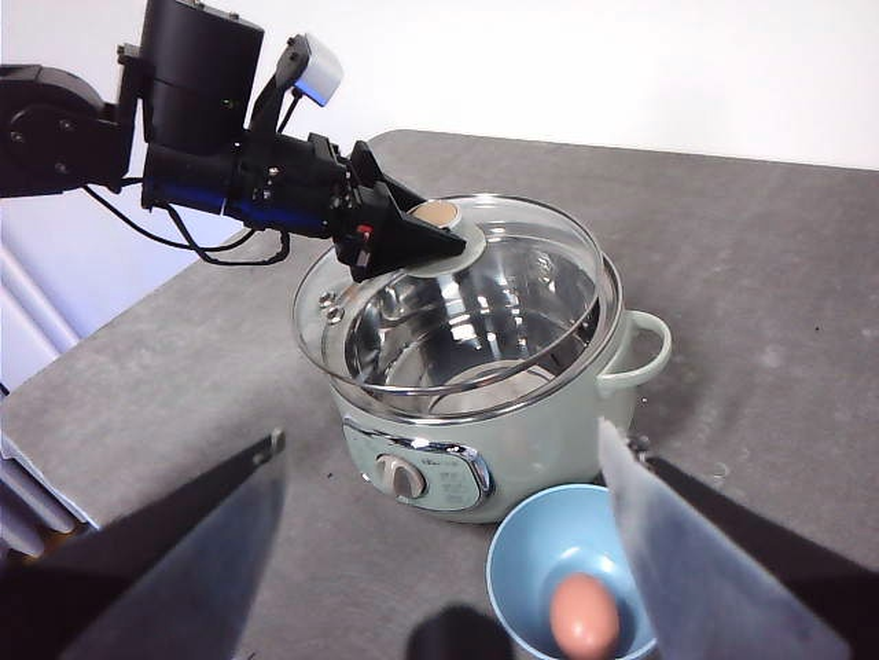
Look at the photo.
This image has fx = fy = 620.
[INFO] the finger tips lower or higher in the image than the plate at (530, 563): Higher.
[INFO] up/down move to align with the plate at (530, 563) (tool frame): 23.3 cm down.
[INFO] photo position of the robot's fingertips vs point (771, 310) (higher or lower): Lower.
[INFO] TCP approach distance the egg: 17.5 cm.
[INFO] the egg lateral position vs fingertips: 8.4 cm to the right.
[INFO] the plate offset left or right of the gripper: 5.6 cm to the right.
